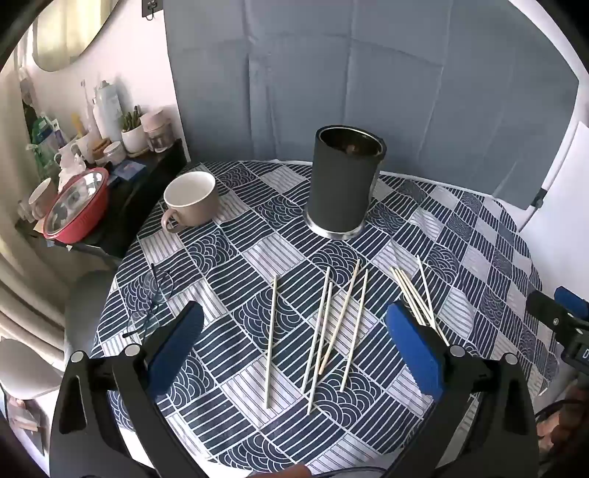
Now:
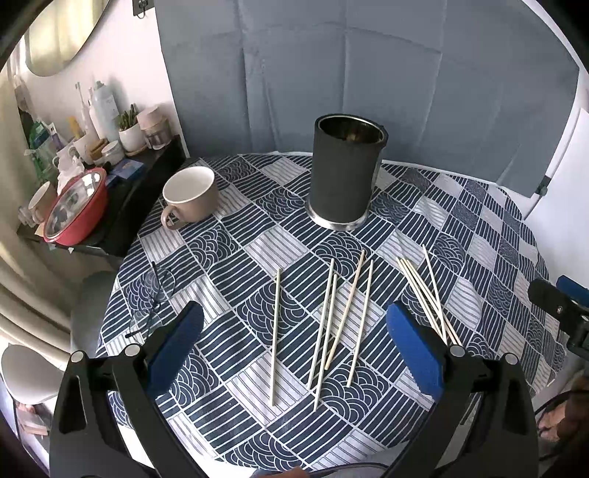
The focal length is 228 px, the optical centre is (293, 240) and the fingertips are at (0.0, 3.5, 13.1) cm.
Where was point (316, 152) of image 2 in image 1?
[316, 162]
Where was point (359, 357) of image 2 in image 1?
[353, 363]
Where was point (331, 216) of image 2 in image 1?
[328, 225]
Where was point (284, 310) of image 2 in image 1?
[280, 315]
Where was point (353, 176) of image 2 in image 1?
[351, 186]
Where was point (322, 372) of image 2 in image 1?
[316, 377]
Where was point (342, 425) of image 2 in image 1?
[334, 429]
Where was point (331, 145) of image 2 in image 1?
[331, 156]
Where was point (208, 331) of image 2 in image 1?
[205, 334]
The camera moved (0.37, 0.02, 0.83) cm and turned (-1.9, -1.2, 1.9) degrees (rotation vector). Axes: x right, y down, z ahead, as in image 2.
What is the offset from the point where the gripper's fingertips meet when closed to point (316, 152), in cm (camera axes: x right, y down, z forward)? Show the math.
Match in image 1: (316, 162)
Lens distortion: small
Without the rotation = (316, 162) rotated by (1.9, 1.2, -1.9) degrees = (318, 152)
Shift in x = 318 - 316 = 2 px, too small to triangulate
Depth ~ 30.7 cm
Right of the camera ~ 3.3 cm
Down from the camera ~ -12.5 cm
From the fingertips = (right, down, depth) - fingertips = (3.3, -12.5, 30.7) - (0.0, 3.5, 13.1) = (3.3, -16.0, 17.6) cm
Between the fingers? no
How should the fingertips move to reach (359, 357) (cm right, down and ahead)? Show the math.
Match in image 1: (353, 363)
Lens distortion: too large to triangulate
Depth ~ 25.6 cm
Right of the camera ~ 8.5 cm
Down from the camera ~ 15.1 cm
From the fingertips = (right, down, depth) - fingertips = (8.5, 15.1, 25.6) - (0.0, 3.5, 13.1) = (8.5, 11.6, 12.5) cm
Between the fingers? no
